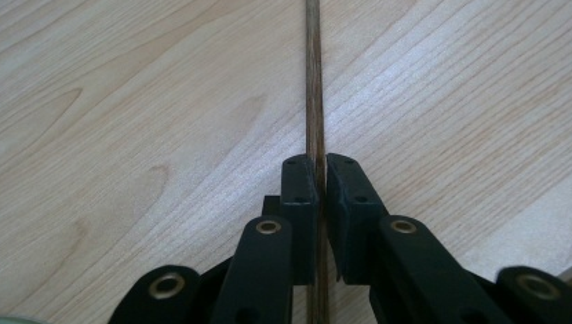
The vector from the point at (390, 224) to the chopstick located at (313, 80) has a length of 7 centimetres.
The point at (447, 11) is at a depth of 12 centimetres.
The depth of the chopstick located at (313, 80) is 13 centimetres.
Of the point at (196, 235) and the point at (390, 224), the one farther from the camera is the point at (196, 235).
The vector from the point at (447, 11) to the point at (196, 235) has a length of 14 centimetres.
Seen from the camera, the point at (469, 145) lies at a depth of 11 centimetres.
